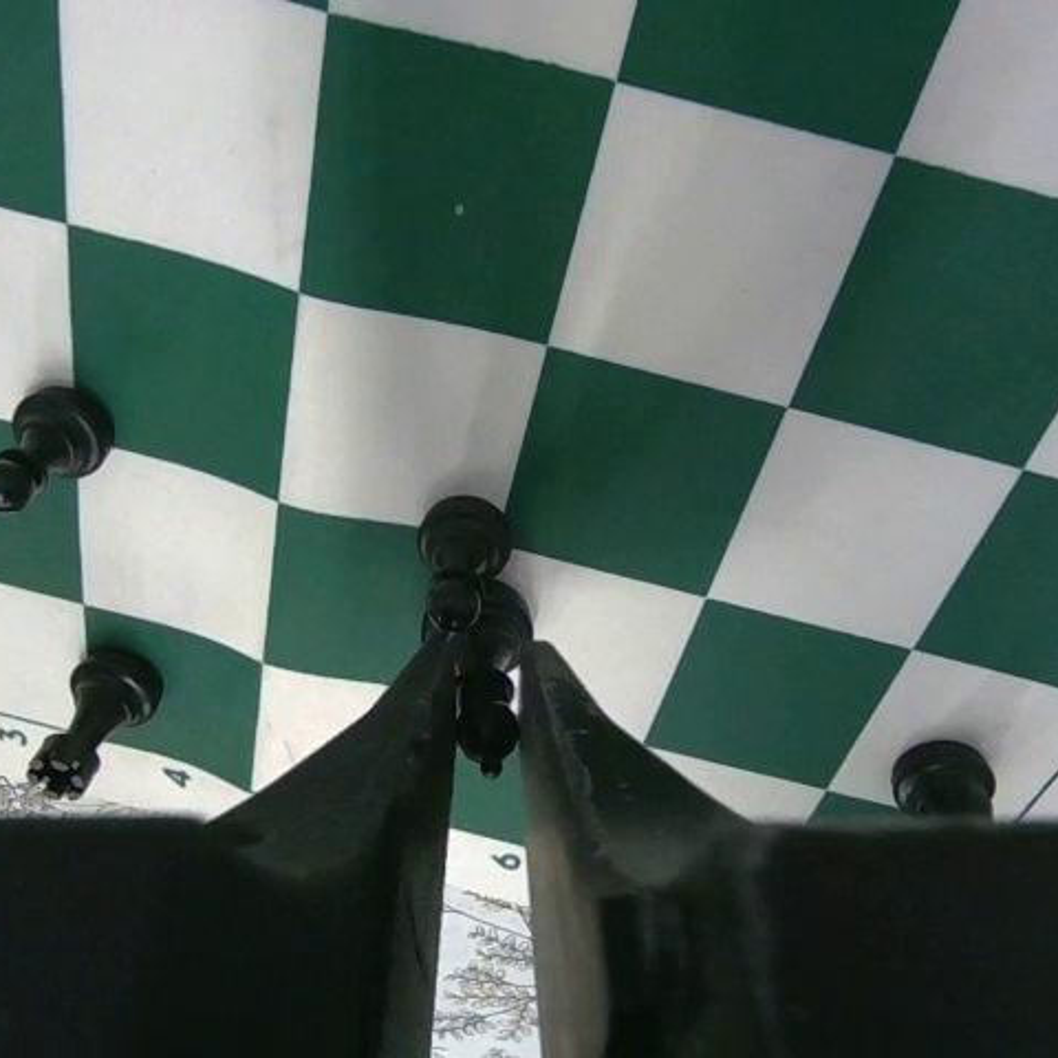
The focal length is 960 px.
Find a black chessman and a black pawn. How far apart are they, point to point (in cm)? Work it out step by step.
Black chessman: pixel (942, 770), depth ≈ 17.2 cm
Black pawn: pixel (60, 419), depth ≈ 15.3 cm
Gap in the image plane ≈ 16.3 cm
Depth gap = 17.2 - 15.3 = 1.9 cm
Straight-line distance = sqrt(gap in the image plane^2 + depth gap^2) = sqrt(16.3^2 + 1.9^2) = 16.4 cm
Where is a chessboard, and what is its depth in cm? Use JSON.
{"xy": [865, 298], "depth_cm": 13.1}
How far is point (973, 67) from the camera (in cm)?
11.4
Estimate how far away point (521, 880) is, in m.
0.210
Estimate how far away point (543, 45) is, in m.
0.119
